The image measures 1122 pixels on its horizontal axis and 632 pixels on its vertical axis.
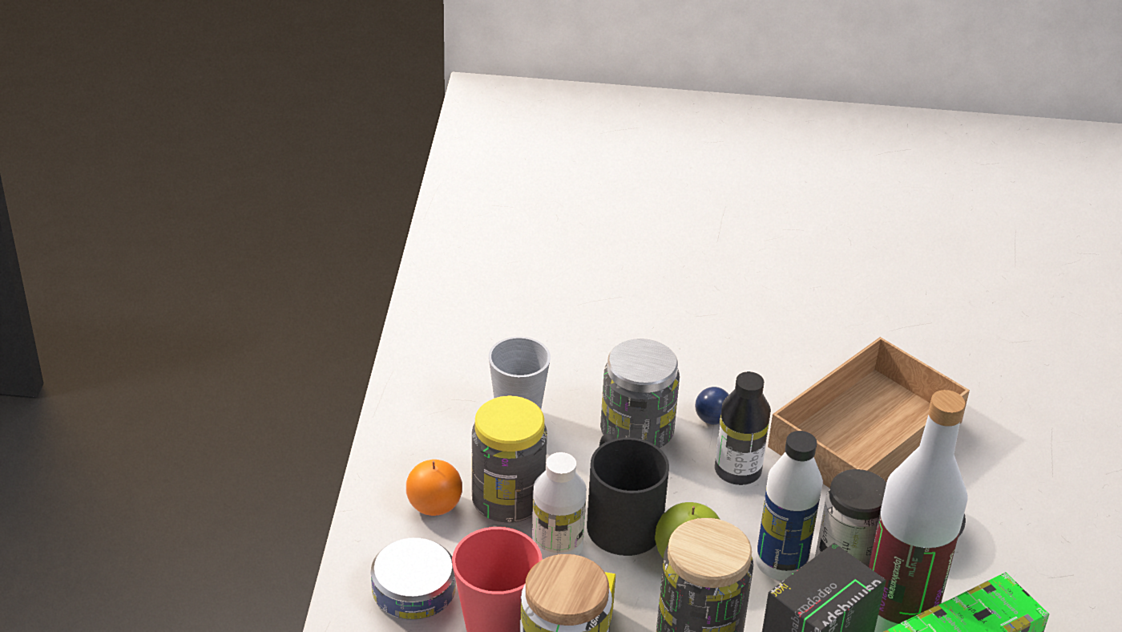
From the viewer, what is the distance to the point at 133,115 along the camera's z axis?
367.6cm

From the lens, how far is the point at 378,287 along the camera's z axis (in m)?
3.259

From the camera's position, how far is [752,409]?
6.056ft

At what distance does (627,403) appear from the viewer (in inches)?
74.42

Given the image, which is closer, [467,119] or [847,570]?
[847,570]

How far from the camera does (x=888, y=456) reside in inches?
74.15

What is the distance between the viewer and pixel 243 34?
3941 mm

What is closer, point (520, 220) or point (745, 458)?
point (745, 458)

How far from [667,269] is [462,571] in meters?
0.621

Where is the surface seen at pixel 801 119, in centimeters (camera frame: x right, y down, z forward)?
(34.0, -27.8, 247.3)

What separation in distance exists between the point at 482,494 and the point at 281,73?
7.152 feet

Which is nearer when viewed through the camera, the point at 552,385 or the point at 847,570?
the point at 847,570

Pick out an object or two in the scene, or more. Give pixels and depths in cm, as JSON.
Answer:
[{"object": "can", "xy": [413, 578], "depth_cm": 174.0}, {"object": "bottle", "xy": [558, 508], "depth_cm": 175.8}]

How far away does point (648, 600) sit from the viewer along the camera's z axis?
1.774 metres

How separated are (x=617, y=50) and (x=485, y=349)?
0.620 m

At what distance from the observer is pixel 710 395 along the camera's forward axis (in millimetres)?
1955

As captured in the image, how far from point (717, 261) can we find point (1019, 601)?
684 mm

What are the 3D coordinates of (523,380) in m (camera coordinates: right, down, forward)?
(-0.040, 0.070, 1.892)
